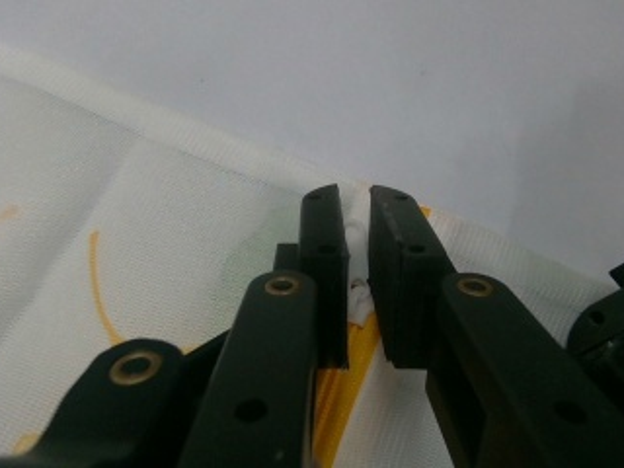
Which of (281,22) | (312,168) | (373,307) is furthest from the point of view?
(281,22)

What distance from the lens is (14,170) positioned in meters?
0.115

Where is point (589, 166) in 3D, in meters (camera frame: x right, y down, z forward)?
(0.089, -0.021, 0.131)

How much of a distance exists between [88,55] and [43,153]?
3.5 centimetres

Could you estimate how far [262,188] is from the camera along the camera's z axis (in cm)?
11.8

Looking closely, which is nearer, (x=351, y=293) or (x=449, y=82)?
(x=351, y=293)

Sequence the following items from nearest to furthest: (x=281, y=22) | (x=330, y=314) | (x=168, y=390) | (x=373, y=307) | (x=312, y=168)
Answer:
(x=168, y=390), (x=330, y=314), (x=373, y=307), (x=312, y=168), (x=281, y=22)

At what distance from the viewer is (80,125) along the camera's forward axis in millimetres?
121

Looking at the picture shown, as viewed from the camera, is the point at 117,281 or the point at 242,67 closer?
the point at 117,281

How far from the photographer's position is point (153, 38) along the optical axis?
13.6 centimetres

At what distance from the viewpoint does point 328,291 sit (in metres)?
0.073

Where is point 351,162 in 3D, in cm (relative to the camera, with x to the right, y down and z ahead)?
(1.2, -2.1, 12.5)

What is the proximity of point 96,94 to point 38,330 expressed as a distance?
6.8 cm

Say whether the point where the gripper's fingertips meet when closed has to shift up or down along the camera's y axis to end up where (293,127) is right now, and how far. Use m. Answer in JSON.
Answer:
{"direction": "up", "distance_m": 0.027}

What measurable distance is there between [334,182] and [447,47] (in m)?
0.069

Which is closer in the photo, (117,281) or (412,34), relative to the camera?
(117,281)

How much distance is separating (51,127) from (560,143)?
0.154 metres

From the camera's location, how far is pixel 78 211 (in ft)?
0.366

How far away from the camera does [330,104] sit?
0.132m

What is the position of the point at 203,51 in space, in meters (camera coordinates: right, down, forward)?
(-0.034, -0.058, 0.135)

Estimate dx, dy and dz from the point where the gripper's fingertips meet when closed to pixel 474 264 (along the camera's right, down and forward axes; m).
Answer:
(0.036, 0.013, 0.005)

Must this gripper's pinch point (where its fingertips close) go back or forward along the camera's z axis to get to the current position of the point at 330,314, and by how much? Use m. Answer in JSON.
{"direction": "back", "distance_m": 0.034}

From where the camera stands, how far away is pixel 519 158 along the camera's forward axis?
0.427ft

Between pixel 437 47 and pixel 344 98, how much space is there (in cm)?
4.2

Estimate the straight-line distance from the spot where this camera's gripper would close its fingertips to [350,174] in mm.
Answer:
20

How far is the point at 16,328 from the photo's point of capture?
0.100 metres

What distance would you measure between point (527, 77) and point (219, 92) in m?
0.104
